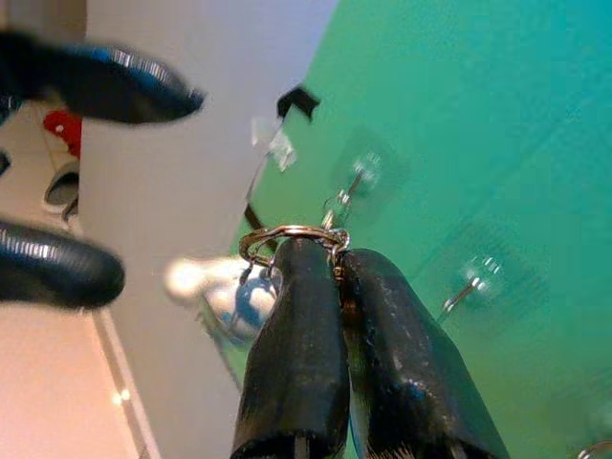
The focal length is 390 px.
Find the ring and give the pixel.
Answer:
(294, 229)

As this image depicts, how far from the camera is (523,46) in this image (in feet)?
0.587

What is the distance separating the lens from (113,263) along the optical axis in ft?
0.307

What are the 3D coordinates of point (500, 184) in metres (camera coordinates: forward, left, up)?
(0.194, -0.098, 0.021)

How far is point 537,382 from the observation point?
19.0 centimetres

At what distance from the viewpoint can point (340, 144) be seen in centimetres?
27.2

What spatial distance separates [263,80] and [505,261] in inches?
9.70

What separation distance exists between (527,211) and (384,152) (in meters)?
0.091

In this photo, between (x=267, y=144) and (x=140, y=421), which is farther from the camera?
(x=140, y=421)

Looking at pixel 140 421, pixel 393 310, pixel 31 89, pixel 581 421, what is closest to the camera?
pixel 393 310

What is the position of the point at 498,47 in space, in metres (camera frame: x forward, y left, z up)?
(0.187, -0.094, 0.087)

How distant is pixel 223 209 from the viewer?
41.9 cm

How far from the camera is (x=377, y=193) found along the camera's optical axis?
25.2 cm

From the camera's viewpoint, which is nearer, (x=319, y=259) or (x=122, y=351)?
(x=319, y=259)

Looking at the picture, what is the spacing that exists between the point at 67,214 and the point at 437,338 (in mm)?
1191

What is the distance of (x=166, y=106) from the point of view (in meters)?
0.133

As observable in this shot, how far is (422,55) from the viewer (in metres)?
0.218

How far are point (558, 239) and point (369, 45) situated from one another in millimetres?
158
